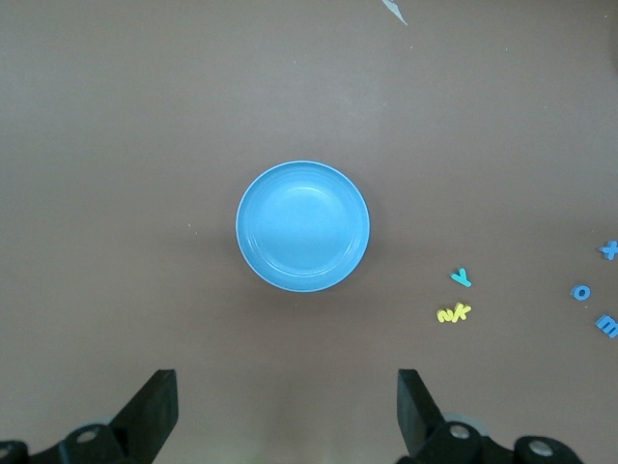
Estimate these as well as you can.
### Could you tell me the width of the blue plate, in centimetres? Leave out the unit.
19.7

